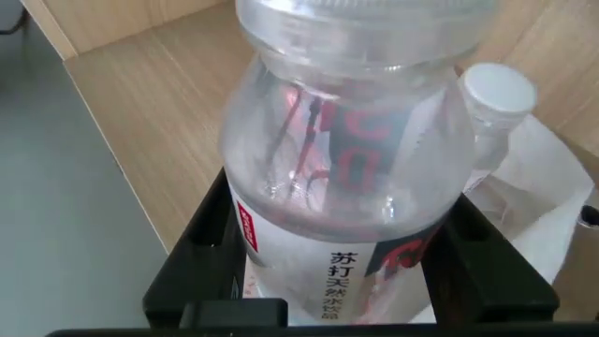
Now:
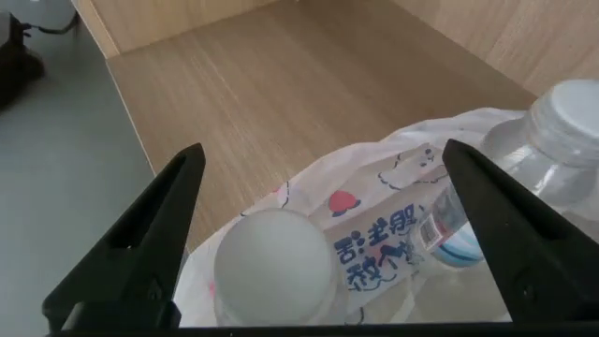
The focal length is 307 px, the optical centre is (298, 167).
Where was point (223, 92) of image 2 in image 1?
[187, 88]
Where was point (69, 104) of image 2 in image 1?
[24, 109]
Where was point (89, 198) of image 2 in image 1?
[54, 206]
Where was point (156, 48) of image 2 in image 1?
[116, 47]
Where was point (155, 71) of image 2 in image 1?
[117, 71]
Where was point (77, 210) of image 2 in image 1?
[42, 219]
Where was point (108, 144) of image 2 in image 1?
[70, 149]
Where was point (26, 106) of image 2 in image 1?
out of view
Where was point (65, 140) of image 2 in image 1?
[22, 148]
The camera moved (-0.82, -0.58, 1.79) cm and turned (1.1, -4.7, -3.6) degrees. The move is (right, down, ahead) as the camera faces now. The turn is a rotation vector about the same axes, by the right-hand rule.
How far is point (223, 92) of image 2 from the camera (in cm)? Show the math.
In image 1: (187, 88)
Lens distortion: small
With the camera's turn undone = (187, 88) rotated by (-1.1, 4.7, 3.6) degrees = (220, 90)
Shift in x = 220 - 223 = -3 px, too small to triangulate
Depth ≈ 37.6 cm
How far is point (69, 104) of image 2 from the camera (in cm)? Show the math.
In image 1: (24, 109)
Lens distortion: small
With the camera's turn undone = (24, 109) rotated by (-1.1, 4.7, 3.6) degrees = (71, 103)
Shift in x = 71 - 69 = 2 px, too small to triangulate
Depth ≈ 128.6 cm
